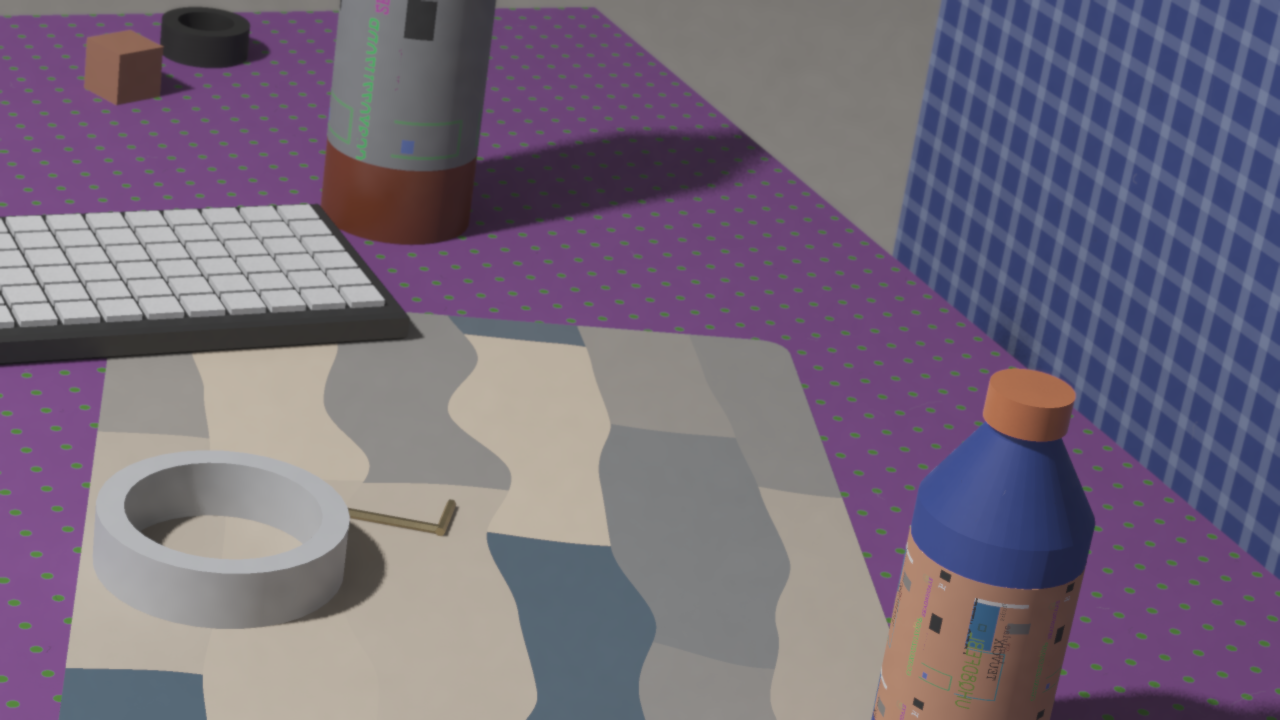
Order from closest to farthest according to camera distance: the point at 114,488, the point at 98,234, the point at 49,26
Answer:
1. the point at 114,488
2. the point at 98,234
3. the point at 49,26

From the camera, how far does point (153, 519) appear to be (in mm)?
1111

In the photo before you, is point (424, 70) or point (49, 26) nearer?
point (424, 70)

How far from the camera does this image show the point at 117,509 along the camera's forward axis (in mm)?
1071

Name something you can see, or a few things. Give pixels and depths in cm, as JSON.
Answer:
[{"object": "block", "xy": [123, 67], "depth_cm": 150.5}]

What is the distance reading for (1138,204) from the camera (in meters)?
1.720

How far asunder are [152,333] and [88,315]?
29 millimetres

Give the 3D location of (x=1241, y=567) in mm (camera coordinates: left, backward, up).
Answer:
(-259, -1209, -89)

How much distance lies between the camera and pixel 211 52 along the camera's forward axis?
62.16 inches

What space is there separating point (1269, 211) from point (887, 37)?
2.316 metres

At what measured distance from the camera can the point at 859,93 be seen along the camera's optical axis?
3666mm

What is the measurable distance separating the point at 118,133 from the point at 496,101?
0.753ft

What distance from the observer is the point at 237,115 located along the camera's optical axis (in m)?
1.524

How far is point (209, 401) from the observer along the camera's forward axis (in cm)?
121.5

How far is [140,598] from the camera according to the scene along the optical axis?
1.051 meters

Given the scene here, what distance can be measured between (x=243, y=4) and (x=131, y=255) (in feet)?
7.876

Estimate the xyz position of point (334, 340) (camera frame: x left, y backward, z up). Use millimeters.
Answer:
(139, -1280, 9)

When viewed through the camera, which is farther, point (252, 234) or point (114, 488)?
point (252, 234)
